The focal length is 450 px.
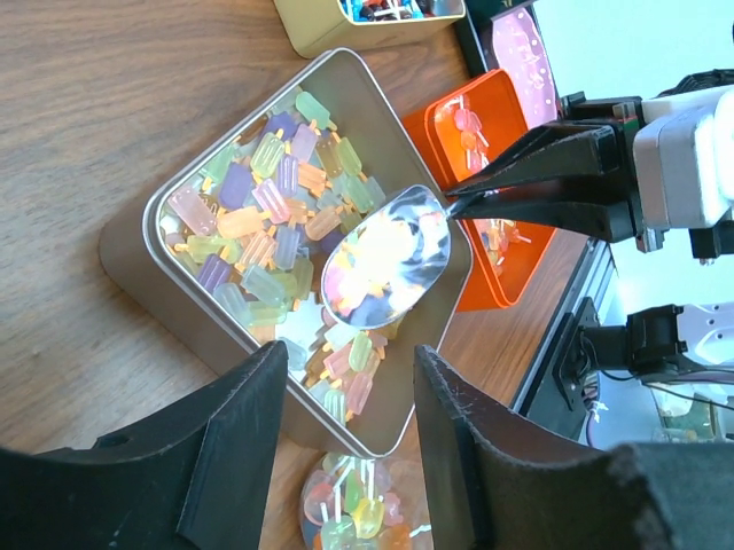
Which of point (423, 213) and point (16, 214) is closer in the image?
point (16, 214)

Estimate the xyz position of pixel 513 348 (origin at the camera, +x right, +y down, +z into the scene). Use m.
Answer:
(0.159, 0.081, 0.511)

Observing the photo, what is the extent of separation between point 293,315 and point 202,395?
0.604 feet

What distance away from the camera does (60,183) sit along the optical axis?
19.9 centimetres

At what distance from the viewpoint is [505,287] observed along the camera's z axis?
0.43 meters

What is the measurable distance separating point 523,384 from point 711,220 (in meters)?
0.39

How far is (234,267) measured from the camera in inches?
9.84

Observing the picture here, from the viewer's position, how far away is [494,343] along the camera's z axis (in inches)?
18.97

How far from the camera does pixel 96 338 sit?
20.3 cm

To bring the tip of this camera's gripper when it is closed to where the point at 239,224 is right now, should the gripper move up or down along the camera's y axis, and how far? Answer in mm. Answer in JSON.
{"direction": "up", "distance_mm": 56}

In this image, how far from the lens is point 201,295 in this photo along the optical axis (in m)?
0.18

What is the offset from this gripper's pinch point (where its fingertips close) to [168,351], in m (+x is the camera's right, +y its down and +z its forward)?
(-0.097, 0.013, 0.078)

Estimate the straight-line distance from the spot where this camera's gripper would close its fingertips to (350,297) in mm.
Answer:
112

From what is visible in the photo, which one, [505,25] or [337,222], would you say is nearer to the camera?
[337,222]

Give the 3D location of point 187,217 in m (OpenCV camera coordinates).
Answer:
(-0.099, -0.032, 0.235)

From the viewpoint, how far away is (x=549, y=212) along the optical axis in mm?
270

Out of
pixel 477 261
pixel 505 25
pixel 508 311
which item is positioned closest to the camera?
pixel 477 261

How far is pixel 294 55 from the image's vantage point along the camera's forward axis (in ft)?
1.04

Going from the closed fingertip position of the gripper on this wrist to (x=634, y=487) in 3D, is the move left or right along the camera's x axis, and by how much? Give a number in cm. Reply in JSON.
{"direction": "right", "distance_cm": 2.8}

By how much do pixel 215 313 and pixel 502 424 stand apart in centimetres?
14.4

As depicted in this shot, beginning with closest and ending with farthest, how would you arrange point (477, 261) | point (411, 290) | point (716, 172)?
point (716, 172) → point (411, 290) → point (477, 261)

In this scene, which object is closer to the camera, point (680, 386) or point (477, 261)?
point (477, 261)

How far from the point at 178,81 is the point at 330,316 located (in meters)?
0.17

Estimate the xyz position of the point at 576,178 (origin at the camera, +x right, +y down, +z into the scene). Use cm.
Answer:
(11.9, -5.9, 26.3)

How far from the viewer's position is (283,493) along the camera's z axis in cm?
26.5

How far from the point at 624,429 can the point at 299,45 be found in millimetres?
795

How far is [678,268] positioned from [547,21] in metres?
0.49
